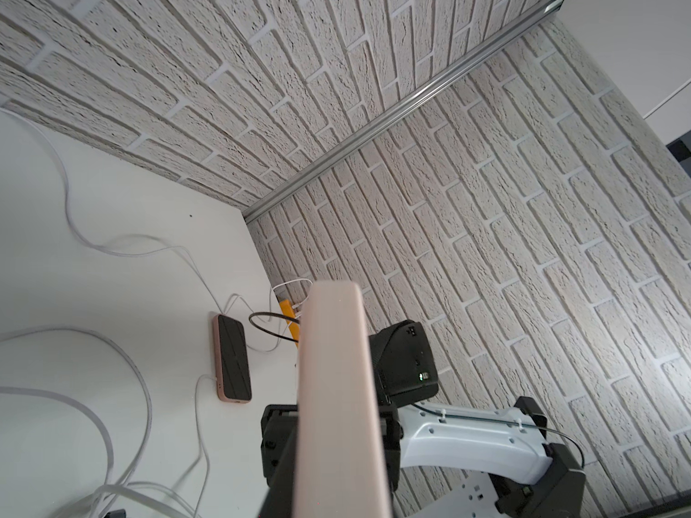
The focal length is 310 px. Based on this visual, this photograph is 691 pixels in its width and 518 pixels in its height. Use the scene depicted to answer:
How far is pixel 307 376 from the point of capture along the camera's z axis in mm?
68

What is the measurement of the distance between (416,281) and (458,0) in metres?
0.555

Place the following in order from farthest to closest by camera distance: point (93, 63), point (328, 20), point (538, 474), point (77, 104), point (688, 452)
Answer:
point (688, 452) → point (328, 20) → point (77, 104) → point (93, 63) → point (538, 474)

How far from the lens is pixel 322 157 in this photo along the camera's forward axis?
846 mm

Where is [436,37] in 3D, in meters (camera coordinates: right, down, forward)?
(0.190, -0.441, 0.673)

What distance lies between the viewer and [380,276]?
0.817m

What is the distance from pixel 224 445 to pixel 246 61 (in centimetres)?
56.5

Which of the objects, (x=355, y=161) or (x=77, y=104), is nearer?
(x=77, y=104)

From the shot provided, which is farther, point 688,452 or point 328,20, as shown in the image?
point 688,452

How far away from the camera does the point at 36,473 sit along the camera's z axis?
0.827ft

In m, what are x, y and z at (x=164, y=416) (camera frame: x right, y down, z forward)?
(-0.234, 0.190, 0.383)

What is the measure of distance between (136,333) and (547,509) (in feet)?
1.756

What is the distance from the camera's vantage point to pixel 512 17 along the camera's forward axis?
0.739m

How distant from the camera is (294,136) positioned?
720 mm

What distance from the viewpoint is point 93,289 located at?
14.74 inches

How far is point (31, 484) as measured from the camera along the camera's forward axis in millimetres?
246

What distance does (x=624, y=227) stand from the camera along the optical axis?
693mm

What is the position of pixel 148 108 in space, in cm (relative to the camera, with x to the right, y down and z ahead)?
(-31.6, -22.6, 47.8)

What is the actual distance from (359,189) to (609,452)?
77.7 centimetres

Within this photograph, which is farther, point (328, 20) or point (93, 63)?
point (328, 20)

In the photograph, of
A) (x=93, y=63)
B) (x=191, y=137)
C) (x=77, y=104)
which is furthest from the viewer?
(x=191, y=137)

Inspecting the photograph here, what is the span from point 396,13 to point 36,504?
0.777 m

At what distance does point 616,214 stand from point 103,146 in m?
1.010
